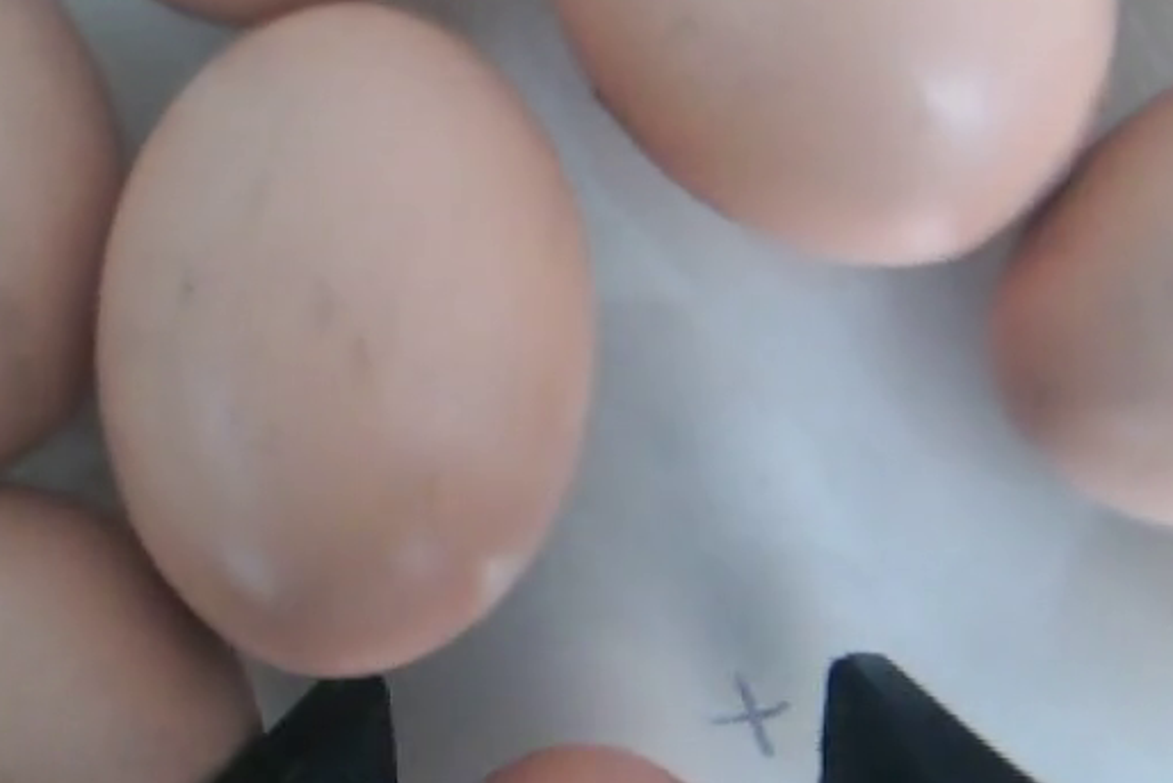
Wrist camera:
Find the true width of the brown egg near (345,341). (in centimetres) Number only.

3.8

